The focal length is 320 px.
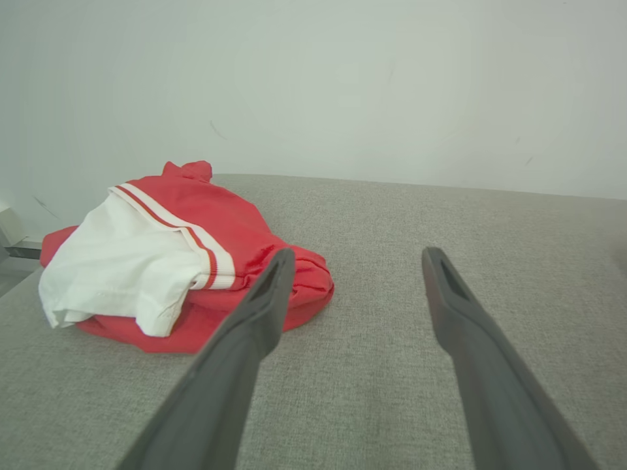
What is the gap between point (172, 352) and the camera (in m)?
0.214

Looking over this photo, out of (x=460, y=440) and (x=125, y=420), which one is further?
(x=125, y=420)

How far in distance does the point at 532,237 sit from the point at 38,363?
41.9cm

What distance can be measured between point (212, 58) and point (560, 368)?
646mm

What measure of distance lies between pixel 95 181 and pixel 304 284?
28.72 inches

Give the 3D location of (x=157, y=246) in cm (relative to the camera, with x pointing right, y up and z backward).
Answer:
(-10.5, -0.8, -22.9)

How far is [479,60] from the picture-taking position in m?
0.489

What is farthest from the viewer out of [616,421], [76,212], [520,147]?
[76,212]

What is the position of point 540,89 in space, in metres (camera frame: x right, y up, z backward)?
(0.382, 0.248, -0.487)

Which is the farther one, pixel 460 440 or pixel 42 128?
pixel 42 128

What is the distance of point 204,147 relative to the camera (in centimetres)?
65.5

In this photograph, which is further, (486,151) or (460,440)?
(486,151)

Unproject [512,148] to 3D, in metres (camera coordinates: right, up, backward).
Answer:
(0.364, 0.160, -0.538)

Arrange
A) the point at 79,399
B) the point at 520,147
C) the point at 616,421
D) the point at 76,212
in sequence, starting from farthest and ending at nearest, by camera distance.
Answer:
the point at 76,212, the point at 520,147, the point at 79,399, the point at 616,421

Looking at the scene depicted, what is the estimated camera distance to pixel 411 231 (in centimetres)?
31.0

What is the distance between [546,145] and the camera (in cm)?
52.2

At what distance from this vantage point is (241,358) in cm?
7.2

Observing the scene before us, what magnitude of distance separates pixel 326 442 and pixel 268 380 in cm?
5.1

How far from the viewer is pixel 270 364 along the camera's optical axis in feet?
0.655

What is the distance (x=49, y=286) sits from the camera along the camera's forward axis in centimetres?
22.4

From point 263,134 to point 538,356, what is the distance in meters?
0.565

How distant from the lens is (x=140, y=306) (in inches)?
7.91

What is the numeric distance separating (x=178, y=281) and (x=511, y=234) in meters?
0.300
